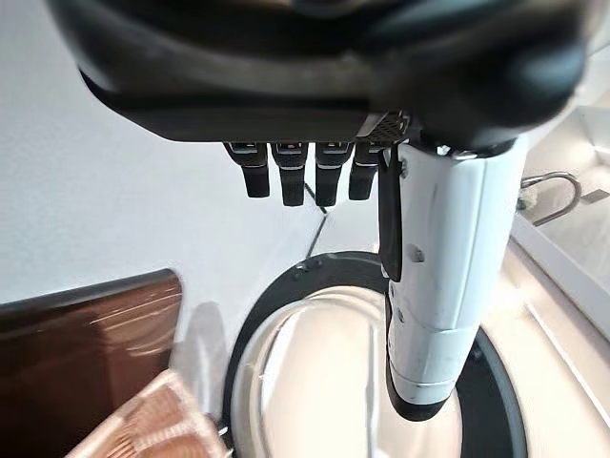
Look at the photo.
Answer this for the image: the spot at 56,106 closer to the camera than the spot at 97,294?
No.
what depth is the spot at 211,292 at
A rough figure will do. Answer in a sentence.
It's roughly 0.85 m from the lens.
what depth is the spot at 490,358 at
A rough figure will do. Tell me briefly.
Depth: 0.31 m.
